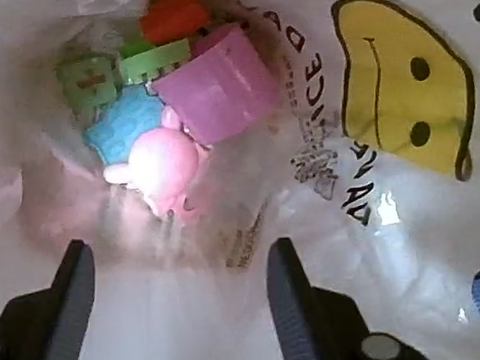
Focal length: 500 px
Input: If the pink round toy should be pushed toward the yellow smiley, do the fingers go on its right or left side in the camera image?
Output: left
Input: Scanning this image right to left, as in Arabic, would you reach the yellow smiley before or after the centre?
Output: before
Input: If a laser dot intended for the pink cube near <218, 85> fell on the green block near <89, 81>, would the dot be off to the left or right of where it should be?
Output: left
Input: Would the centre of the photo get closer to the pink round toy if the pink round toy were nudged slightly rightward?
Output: yes
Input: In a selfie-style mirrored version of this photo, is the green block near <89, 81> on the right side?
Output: yes
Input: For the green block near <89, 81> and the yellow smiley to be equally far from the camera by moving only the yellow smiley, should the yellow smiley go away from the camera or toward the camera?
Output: away from the camera
